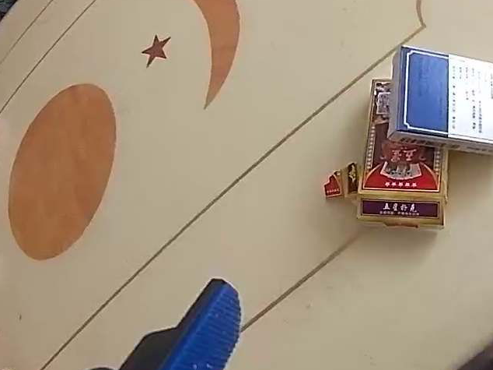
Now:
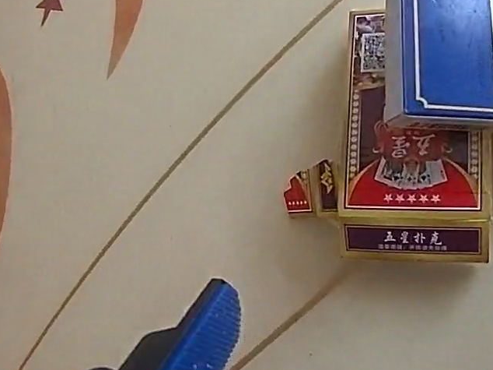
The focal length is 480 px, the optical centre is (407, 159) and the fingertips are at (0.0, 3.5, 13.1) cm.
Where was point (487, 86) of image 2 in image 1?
[443, 123]
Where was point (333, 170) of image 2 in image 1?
[356, 169]
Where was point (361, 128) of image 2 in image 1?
[375, 145]
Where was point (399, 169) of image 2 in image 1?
[394, 168]
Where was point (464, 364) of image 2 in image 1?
[428, 294]
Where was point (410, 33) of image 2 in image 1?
[402, 93]
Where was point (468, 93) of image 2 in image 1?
[432, 123]
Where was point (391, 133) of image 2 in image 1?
[391, 147]
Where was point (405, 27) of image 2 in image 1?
[400, 89]
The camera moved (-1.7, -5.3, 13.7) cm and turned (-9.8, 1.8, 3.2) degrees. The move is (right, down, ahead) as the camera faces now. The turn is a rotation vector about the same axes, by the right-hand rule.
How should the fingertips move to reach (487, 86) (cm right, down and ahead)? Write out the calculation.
Same point in image 1: (443, 123)
Lens distortion: small
Without the rotation = (443, 123) rotated by (9.8, -1.8, -3.2) degrees = (424, 37)
Disparity in x = 424 - 487 = -63 px
Pixels from centre = 424 - 407 = 17 px
Depth = (focal length * move right - pixels from centre * move ahead) / disparity = (480 * (-1.7) - 17 * 13.7) / (-63) = (-816 - 232.9) / (-63) = -1048.9 / (-63) = 16.6 cm
Right of the camera = (x - centre x) * depth / focal length = (487 - 407) * 16.6 / 480 = 2.8 cm
Down from the camera = (y - centre y) * depth / focal length = (86 - 159) * 16.6 / 480 = -2.5 cm
From the fingertips = (right, down, depth) - fingertips = (2.8, -2.5, 16.6) - (0.0, 3.5, 13.1) = (2.8, -6.0, 3.5) cm
Between the fingers? no
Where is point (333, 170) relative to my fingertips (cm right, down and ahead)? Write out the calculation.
Same point in image 1: (356, 169)
Lens distortion: small
Without the rotation = (356, 169) rotated by (9.8, -1.8, -3.2) degrees = (338, 90)
Disparity in y = 90 - 170 = -80 px
Pixels from centre = 90 - 159 = -69 px
Depth = (focal length * move down - pixels from centre * move ahead) / disparity = (480 * (-5.3) - (-69) * 13.7) / (-80) = (-2544 - (-945.3)) / (-80) = -1598.7 / (-80) = 20.0 cm
Right of the camera = (x - centre x) * depth / focal length = (333 - 407) * 20.0 / 480 = -3.1 cm
Down from the camera = (y - centre y) * depth / focal length = (170 - 159) * 20.0 / 480 = 0.5 cm
From the fingertips = (right, down, depth) - fingertips = (-3.1, 0.5, 20.0) - (0.0, 3.5, 13.1) = (-3.1, -3.0, 6.9) cm
Between the fingers? no
